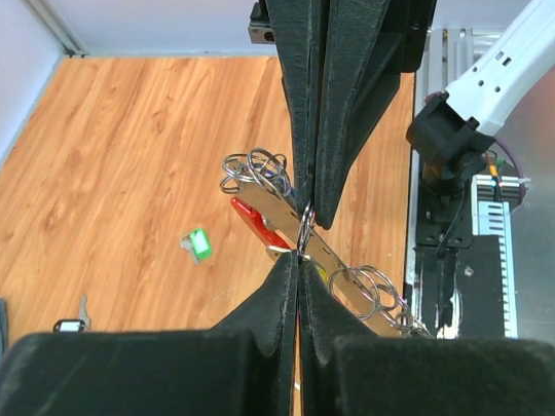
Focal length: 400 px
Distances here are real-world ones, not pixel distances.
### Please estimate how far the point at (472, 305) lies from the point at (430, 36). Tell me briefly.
My estimate is 423 millimeters.

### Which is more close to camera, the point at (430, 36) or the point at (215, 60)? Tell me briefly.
Looks like the point at (430, 36).

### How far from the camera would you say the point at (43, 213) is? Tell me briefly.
The depth is 673 millimeters.

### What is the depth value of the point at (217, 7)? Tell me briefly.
I'd estimate 749 millimeters.

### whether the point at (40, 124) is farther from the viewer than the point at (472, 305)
Yes

